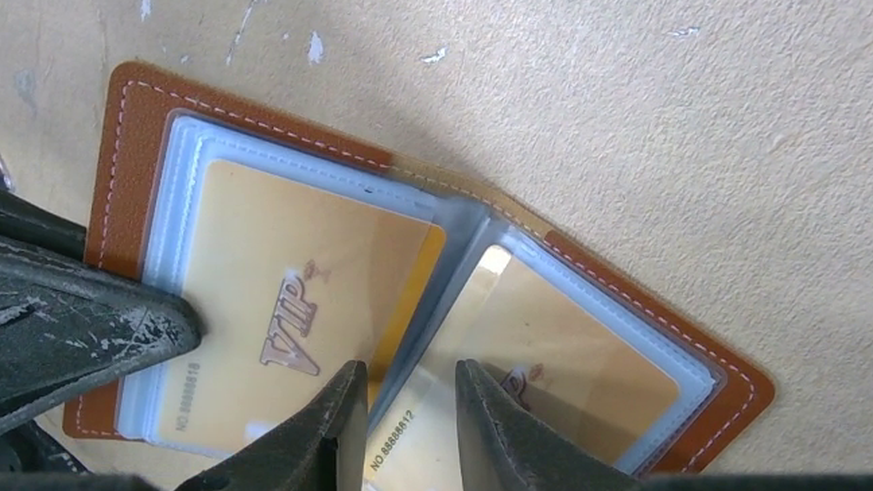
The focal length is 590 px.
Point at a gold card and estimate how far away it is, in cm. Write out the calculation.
Location: (309, 269)
Edge pixels: (189, 300), (399, 342)
Span in the image = √((399 - 189)² + (342 - 300)²) = 214 px
Actual span ≈ 5.3 cm
Distance = focal length · actual span / span in the image = 590 · 5.3 / 214 = 14.6 cm
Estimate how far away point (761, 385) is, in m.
0.119
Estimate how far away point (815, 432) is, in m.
0.118
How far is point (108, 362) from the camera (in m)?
0.135
